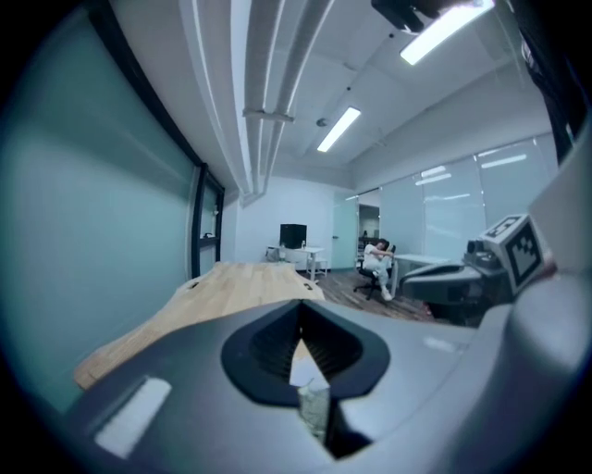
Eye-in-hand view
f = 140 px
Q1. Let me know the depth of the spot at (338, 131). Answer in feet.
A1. approximately 7.4 feet

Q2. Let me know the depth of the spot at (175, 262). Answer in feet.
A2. approximately 3.5 feet

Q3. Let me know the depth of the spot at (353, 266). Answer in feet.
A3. approximately 14.7 feet

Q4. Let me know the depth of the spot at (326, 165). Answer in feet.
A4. approximately 14.4 feet

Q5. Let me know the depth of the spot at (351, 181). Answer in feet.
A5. approximately 15.5 feet

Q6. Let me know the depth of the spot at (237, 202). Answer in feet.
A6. approximately 8.1 feet

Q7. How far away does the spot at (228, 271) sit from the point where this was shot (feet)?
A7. approximately 3.4 feet

